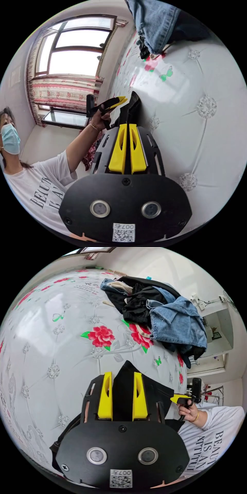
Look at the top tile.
camera-to-point (97, 101) distance: 1.76 m.
larger camera distance point (188, 141) or point (67, 141): Point (67, 141).
point (188, 141) → point (88, 73) length: 2.16 m.
point (88, 73) z distance from camera: 1.42 m.
